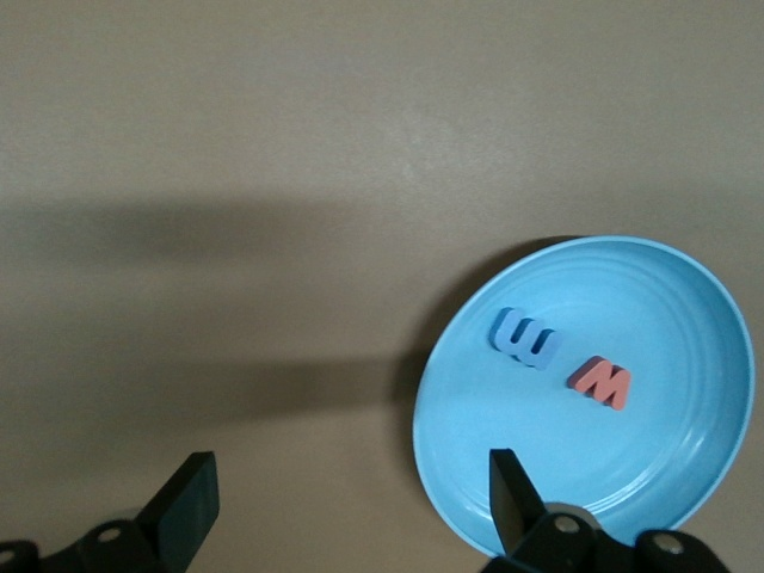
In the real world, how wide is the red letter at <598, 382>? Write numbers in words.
two centimetres
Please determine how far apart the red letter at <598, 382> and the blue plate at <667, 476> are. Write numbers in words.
eight centimetres
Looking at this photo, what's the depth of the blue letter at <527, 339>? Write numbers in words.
twenty-five centimetres
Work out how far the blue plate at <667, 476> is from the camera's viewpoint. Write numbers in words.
twenty-eight centimetres
